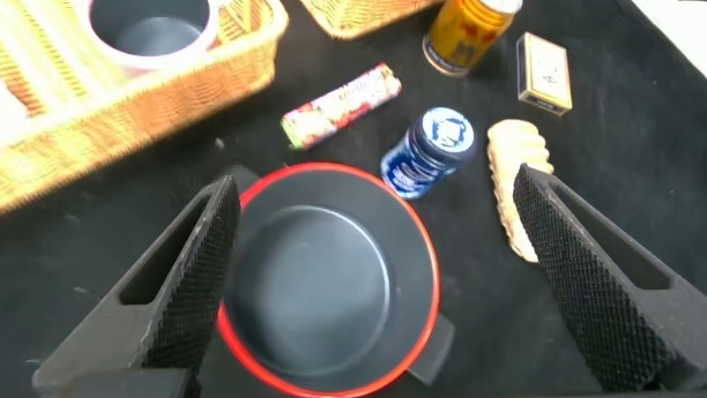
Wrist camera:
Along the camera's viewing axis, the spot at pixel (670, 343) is 7 centimeters out.
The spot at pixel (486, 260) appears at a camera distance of 35 centimeters.
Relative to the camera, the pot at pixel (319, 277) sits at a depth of 29 centimeters.
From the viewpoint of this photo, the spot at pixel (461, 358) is 31 centimeters away.
